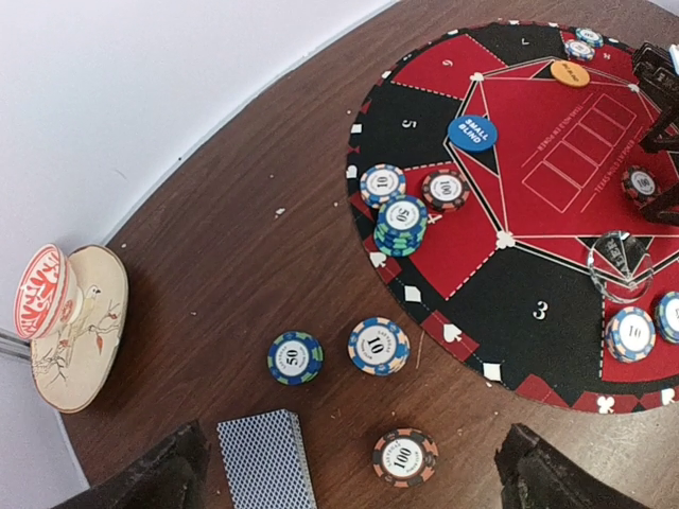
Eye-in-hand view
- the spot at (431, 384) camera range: 24 centimeters
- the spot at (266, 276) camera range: 31 centimeters
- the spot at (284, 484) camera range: 22 centimeters
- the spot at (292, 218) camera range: 33 centimeters
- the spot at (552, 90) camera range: 32 centimeters
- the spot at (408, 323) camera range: 26 centimeters
